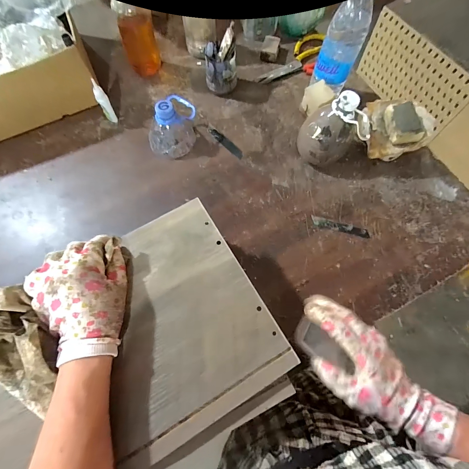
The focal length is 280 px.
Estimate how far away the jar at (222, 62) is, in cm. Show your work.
Edges: (230, 22), (233, 89)
Actual size ≈ 13.6 cm
Size in pixels = √((233 - 230)² + (89 - 22)²) = 67 px
Distance from the camera = focal length × actual size / size in pixels = 280 × 13.6 / 67 = 56.8 cm
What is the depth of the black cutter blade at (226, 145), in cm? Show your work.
Edges: (208, 128), (242, 157)
Actual size ≈ 8.8 cm
Size in pixels = √((242 - 208)² + (157 - 128)²) = 45 px
Distance from the camera = focal length × actual size / size in pixels = 280 × 8.8 / 45 = 54.8 cm
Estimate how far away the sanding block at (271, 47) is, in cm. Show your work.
Edges: (273, 36), (266, 62)
Actual size ≈ 6.0 cm
Size in pixels = √((273 - 266)² + (62 - 36)²) = 27 px
Distance from the camera = focal length × actual size / size in pixels = 280 × 6.0 / 27 = 62.2 cm
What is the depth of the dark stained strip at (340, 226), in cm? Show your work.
Edges: (312, 220), (369, 233)
Actual size ≈ 10.3 cm
Size in pixels = √((369 - 312)² + (233 - 220)²) = 58 px
Distance from the camera = focal length × actual size / size in pixels = 280 × 10.3 / 58 = 49.7 cm
